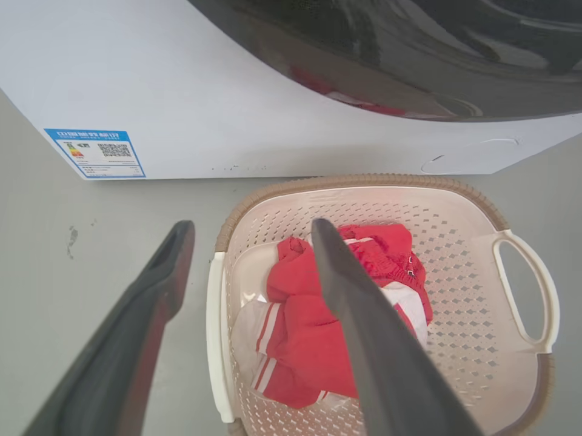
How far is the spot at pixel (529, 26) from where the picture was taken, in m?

0.171

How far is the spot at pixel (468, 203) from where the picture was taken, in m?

0.336

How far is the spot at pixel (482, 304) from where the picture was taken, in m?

0.348

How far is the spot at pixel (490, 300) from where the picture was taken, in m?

0.341

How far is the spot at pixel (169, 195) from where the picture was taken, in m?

0.398

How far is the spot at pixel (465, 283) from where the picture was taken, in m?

0.368

